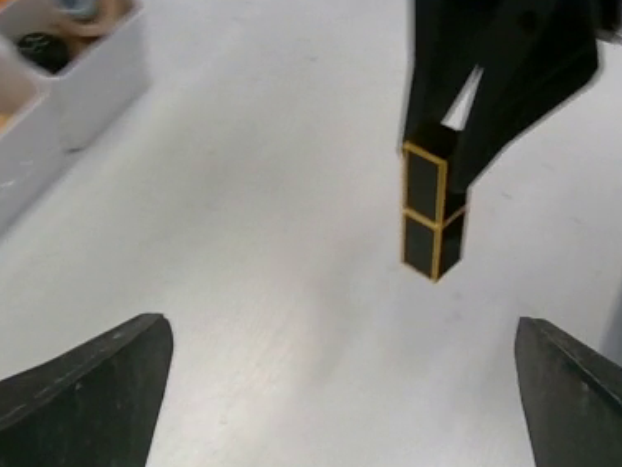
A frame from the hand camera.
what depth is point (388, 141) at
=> 508 millimetres.
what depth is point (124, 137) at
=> 483 millimetres.
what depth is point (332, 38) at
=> 557 millimetres.
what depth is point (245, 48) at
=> 540 millimetres.
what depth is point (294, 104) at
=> 516 millimetres.
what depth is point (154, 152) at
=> 479 millimetres.
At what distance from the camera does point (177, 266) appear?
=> 435 millimetres.
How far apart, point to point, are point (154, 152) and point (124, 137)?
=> 25 millimetres.
